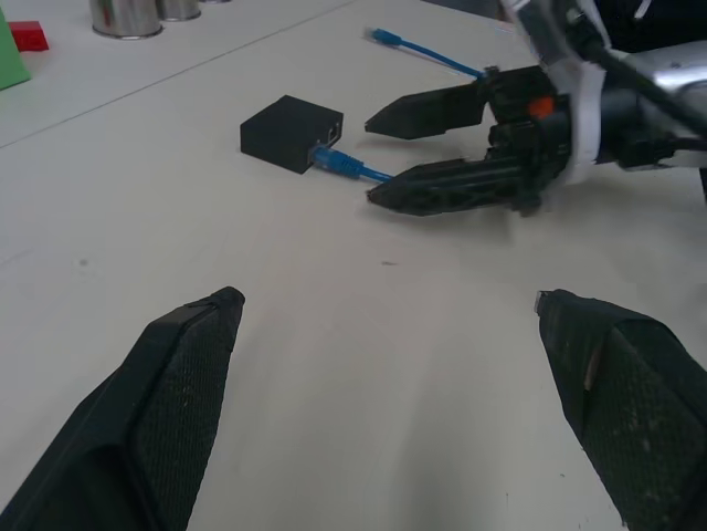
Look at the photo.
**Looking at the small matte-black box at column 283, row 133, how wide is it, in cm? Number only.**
5.0

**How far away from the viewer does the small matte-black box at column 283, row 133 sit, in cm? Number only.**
25.7

